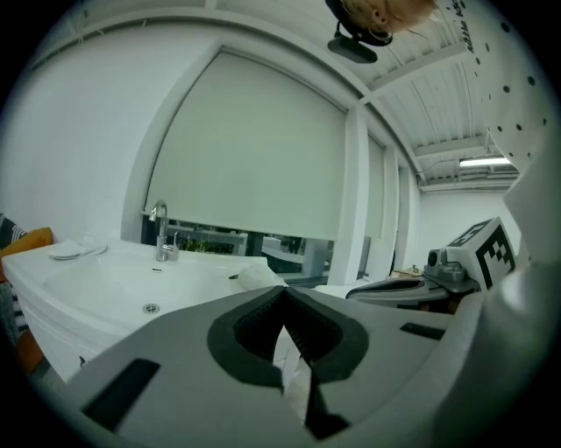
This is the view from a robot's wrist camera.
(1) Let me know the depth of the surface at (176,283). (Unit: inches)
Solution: ~15.3 inches
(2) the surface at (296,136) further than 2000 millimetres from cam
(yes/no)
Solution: no
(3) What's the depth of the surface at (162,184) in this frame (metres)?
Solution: ~0.625 metres
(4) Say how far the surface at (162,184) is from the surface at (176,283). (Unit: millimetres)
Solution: ~614 millimetres
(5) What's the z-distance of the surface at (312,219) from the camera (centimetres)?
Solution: ~112.3 centimetres
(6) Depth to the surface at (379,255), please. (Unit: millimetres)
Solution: ~1720 millimetres
